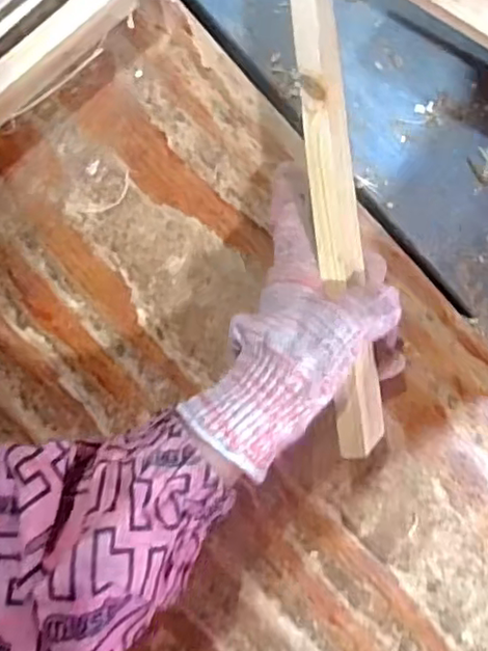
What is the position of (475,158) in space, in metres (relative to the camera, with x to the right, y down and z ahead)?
(0.158, -0.114, 0.423)

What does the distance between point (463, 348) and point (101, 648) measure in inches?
10.23

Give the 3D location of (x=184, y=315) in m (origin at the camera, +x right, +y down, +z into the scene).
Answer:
(-0.036, -0.011, 0.435)

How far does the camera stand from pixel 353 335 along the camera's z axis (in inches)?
13.31

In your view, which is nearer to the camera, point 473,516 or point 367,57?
point 367,57

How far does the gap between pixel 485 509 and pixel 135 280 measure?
0.27 m

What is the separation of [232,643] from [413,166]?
32.8 cm

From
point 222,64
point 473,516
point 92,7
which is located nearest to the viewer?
point 92,7

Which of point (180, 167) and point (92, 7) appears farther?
point (180, 167)

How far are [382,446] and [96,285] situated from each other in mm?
212

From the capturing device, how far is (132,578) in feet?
1.05

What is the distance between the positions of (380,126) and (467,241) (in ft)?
0.32

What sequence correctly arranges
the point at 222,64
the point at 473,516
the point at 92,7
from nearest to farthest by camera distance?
the point at 92,7, the point at 222,64, the point at 473,516

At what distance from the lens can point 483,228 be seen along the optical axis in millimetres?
433

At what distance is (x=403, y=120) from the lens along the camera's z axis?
0.41 m

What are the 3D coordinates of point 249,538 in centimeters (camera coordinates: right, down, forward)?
(0.7, 12.9, 45.9)

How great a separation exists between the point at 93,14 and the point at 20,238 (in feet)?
0.48

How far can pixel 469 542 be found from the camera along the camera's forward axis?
457 millimetres

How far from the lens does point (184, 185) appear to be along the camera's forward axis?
0.42 meters

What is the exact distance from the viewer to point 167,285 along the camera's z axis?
0.43 metres

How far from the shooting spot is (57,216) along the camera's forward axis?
1.383 ft

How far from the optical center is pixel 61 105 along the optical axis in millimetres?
409
